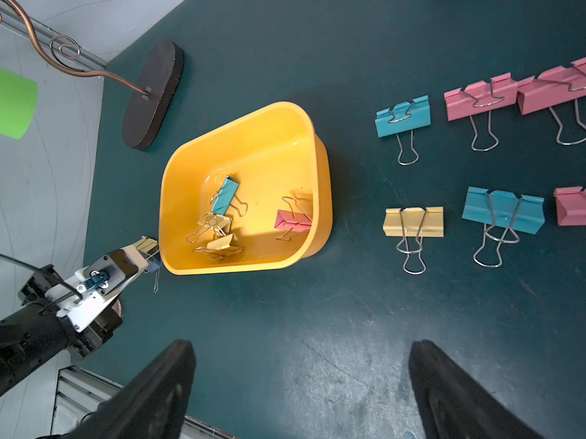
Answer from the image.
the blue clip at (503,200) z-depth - 20.7 cm
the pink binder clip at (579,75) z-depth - 18.2 cm
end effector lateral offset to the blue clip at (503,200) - 17.3 cm to the right
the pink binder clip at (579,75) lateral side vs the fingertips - Right
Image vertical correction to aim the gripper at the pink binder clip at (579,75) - Up
